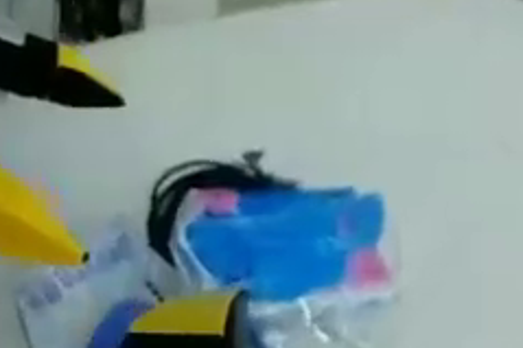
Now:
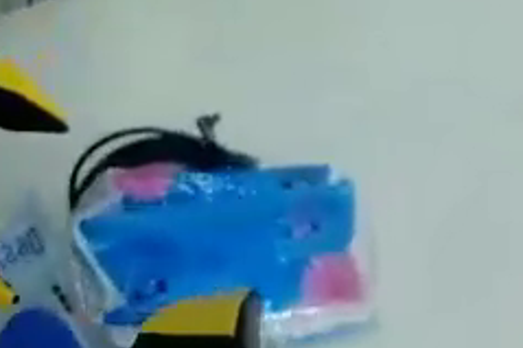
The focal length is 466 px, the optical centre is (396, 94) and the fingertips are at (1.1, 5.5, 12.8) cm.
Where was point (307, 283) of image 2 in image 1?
[350, 268]
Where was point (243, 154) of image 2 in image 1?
[288, 179]
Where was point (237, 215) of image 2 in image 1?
[302, 219]
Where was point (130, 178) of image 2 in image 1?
[206, 196]
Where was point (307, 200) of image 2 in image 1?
[348, 208]
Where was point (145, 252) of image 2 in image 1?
[230, 248]
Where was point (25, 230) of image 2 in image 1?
[117, 237]
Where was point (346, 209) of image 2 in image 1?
[378, 216]
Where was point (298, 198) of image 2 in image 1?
[341, 207]
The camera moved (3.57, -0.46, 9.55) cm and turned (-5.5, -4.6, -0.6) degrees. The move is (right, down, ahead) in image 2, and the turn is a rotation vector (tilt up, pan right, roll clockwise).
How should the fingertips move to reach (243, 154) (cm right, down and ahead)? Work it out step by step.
Match in image 1: (288, 179)
Lens distortion: small
Corrected for the turn = (288, 179) rotated by (5.5, 4.6, 0.6) degrees = (327, 132)
Disparity in x = 327 - 243 = 84 px
Pixels from centre = 327 - 396 = -69 px
Depth = (focal length * move right - pixels from centre * move ahead) / disparity = (466 * 3.57 - (-69) * 9.55) / 84 = (1663.62 - (-658.95)) / 84 = 2322.57 / 84 = 27.6 cm
Right of the camera: about -9.5 cm
Down from the camera: about 3.7 cm
Offset = (right, down, depth) - fingertips = (-9.5, 3.7, 27.6) - (1.1, 5.5, 12.8) = (-10.6, -1.8, 14.8) cm
Between the fingers? no
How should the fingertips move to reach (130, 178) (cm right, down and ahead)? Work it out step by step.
Match in image 1: (206, 196)
Lens distortion: too large to triangulate
Depth: about 21.9 cm
Right of the camera: about -14.4 cm
Down from the camera: about 4.5 cm
Offset = (right, down, depth) - fingertips = (-14.4, 4.5, 21.9) - (1.1, 5.5, 12.8) = (-15.5, -1.0, 9.1) cm
Between the fingers? no
